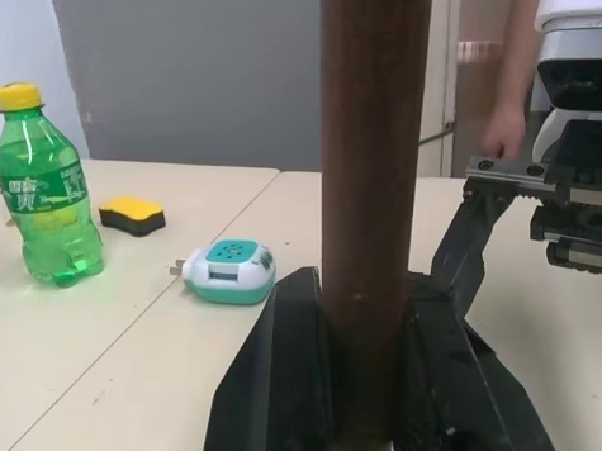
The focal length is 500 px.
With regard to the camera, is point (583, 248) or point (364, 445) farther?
point (583, 248)

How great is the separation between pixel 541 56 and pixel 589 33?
0.045 feet

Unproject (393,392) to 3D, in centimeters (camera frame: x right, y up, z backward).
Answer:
(1.5, -2.7, -7.8)

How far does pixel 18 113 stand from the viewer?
36.4 centimetres

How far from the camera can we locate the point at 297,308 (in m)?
0.077

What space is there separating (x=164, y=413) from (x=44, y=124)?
0.236 meters

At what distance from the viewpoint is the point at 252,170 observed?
66.0cm

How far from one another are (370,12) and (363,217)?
2.6cm

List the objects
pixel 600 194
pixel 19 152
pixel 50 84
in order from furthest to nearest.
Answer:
1. pixel 50 84
2. pixel 19 152
3. pixel 600 194

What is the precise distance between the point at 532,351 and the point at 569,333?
3.4 centimetres

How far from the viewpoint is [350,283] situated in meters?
0.072

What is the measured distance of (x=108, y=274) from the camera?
0.429 metres

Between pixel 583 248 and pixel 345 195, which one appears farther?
pixel 583 248

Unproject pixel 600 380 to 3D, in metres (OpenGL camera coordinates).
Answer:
(0.172, -0.089, -0.280)

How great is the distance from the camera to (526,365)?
29.5cm

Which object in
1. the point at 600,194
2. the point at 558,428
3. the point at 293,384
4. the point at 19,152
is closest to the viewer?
the point at 293,384

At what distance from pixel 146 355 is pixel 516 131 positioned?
26.15 inches

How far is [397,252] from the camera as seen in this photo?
0.230 ft

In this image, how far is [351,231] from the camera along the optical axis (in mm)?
69

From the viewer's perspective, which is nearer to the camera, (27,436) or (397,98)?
(397,98)

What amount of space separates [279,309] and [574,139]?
0.140 metres

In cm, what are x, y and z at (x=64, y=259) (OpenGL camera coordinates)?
(-19.0, -2.8, -40.4)

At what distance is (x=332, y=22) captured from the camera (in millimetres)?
63
